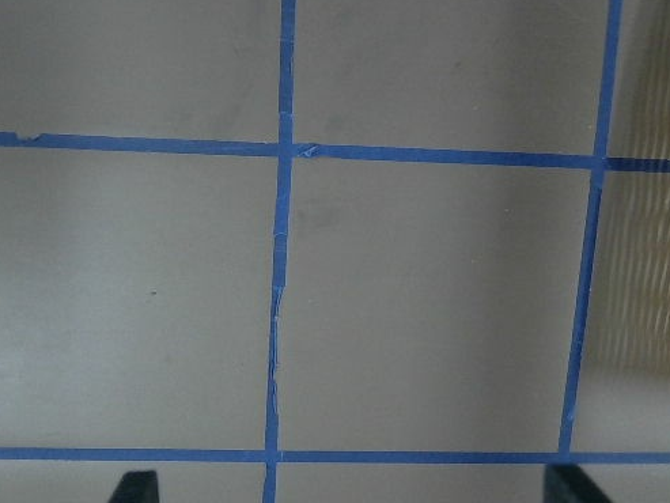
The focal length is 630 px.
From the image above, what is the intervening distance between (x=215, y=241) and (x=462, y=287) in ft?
0.630

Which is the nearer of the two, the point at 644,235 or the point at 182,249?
the point at 182,249

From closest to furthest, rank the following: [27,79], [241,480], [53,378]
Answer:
[27,79] → [53,378] → [241,480]

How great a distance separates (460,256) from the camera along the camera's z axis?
0.488m

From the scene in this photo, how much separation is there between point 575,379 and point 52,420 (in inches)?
16.21

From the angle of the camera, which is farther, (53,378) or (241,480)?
(241,480)

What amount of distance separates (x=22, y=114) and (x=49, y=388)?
20.3 centimetres

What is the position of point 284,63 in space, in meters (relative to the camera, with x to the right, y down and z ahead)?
(-0.036, -0.134, 0.449)

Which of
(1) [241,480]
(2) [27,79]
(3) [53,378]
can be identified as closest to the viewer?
(2) [27,79]

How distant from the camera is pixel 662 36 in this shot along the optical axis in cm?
47.8

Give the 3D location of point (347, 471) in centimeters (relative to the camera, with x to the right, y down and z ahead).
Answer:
(1.0, 17.6, 50.8)

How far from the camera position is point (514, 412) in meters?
0.515

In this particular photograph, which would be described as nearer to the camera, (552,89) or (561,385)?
(552,89)

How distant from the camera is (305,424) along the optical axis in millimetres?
497

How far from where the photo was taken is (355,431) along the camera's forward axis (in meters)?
0.503

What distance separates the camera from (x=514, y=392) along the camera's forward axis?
20.16 inches

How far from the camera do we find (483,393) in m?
0.509

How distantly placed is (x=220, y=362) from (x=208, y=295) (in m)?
0.053

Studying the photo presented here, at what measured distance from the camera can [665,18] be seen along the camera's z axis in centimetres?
47.6

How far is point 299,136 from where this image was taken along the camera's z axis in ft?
1.506

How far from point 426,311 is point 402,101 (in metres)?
0.160

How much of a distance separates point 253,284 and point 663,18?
0.360 meters

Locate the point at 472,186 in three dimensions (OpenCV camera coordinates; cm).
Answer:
(10.3, -4.8, 48.0)
